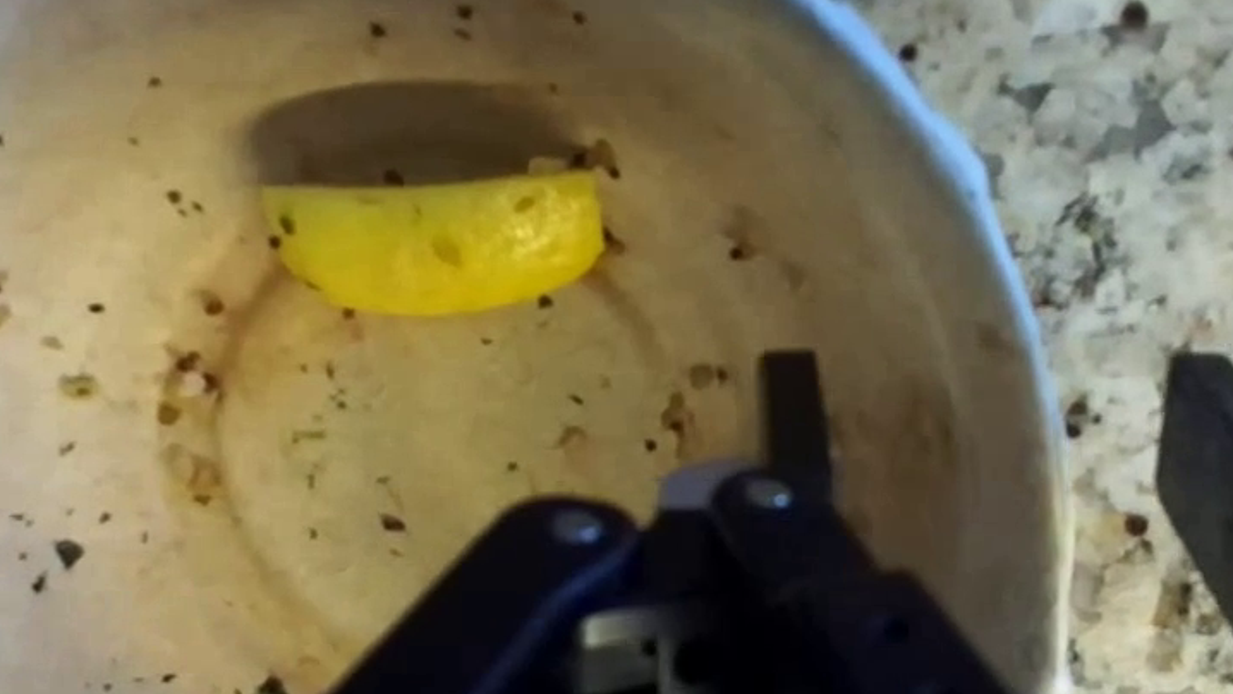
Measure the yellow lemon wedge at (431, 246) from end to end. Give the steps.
Real span: about 5.4 cm
Edge pixels: (278, 254), (602, 238)
Span in pixels = sqrt((602 - 278)^2 + (254 - 238)^2) = 324 px
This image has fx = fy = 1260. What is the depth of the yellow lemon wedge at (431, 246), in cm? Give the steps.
Distance = focal length * real span / span in pixels = 1260 * 5.4 / 324 = 21.0 cm
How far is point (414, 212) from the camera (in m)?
0.200
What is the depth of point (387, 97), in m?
0.205
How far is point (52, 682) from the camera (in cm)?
21.6
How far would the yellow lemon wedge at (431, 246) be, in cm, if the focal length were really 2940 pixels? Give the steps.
Distance = focal length * real span / span in pixels = 2940 * 5.4 / 324 = 49.0 cm
